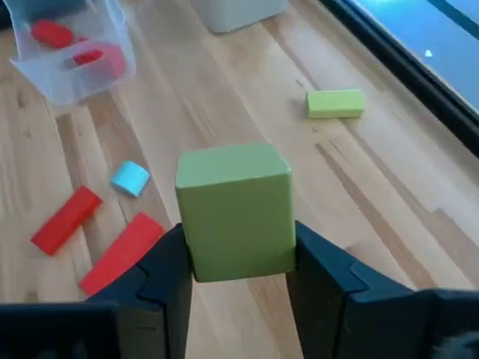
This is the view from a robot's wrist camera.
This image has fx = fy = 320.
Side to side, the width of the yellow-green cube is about 1.2 inches.
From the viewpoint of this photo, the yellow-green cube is 3.4 inches away.
